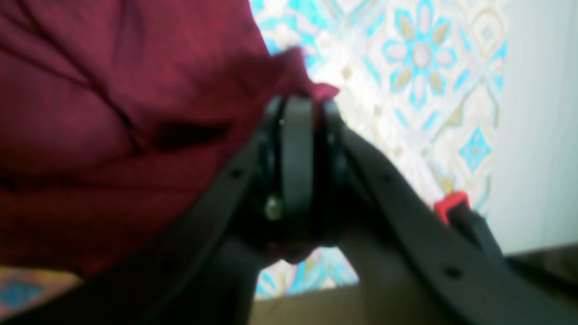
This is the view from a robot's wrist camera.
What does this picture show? A blurry close-up shows dark gripper parts in front of a crumpled dark red cloth, which lies over a pale surface with a blue and tan floral pattern.
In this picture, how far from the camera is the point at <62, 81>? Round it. 14 centimeters
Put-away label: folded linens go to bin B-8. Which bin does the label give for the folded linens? The label gives bin B-8 for the folded linens.
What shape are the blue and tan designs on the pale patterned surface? They are shaped like flowers, with petals spreading out from a center.
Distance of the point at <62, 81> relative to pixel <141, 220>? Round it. 7 centimeters
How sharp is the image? Blurry and out of focus.
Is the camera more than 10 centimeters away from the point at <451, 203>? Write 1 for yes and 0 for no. 1
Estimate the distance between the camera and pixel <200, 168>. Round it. 16 centimeters
